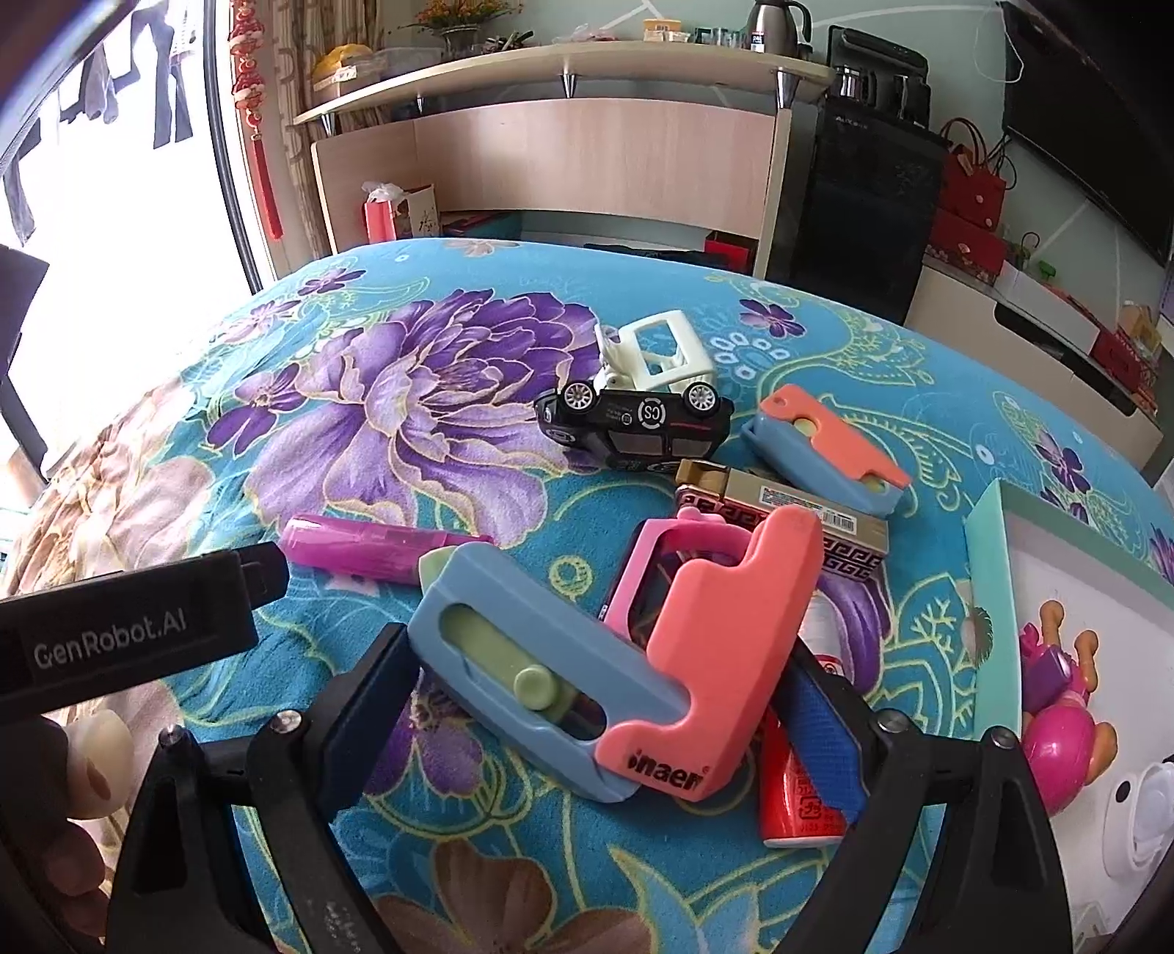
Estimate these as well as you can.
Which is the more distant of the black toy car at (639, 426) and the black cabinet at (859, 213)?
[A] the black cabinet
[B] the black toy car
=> [A]
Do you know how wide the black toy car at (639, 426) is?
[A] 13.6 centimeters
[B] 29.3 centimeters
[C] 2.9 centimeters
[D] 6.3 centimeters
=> [C]
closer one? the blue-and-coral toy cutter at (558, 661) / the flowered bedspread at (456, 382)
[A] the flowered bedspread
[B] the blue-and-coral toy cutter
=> [B]
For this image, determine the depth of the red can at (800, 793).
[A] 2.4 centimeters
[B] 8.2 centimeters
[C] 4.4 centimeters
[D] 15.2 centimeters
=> [B]
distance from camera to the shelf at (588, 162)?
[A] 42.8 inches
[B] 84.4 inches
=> [A]
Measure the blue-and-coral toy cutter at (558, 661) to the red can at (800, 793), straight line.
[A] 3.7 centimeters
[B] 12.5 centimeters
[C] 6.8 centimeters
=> [C]
